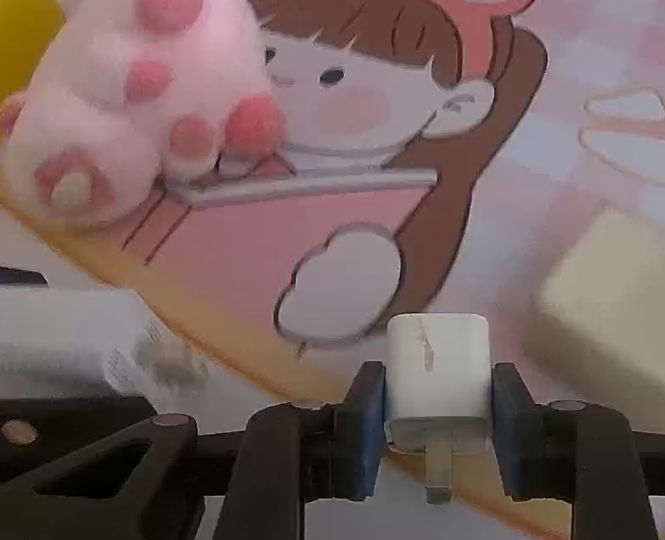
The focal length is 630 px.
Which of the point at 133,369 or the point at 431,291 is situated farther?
the point at 431,291

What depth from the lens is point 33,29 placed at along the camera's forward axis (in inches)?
10.16

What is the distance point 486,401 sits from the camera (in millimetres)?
121

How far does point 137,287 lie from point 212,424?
58mm

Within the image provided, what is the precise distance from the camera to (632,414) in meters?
0.15

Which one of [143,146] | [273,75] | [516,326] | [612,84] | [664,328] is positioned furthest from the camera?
[273,75]

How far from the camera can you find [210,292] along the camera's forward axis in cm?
20.2

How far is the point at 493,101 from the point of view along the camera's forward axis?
0.735 ft

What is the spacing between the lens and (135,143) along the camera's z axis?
7.74 inches

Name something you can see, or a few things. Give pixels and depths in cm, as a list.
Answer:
- pink cartoon desk mat (625,19): 23.9 cm
- cream block (641,306): 14.2 cm
- small white plug adapter (436,371): 12.5 cm
- pink plush paw toy (142,95): 18.8 cm

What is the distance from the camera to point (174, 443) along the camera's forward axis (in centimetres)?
8.5

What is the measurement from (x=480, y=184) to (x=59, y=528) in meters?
0.17

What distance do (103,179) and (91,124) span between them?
0.02m

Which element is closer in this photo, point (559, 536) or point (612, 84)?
point (559, 536)

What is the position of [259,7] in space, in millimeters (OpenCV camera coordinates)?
(-38, -125, 286)

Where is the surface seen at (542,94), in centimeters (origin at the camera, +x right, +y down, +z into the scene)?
(7.8, -6.6, 22.2)

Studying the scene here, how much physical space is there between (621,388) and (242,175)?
0.482 ft

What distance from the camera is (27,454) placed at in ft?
0.38
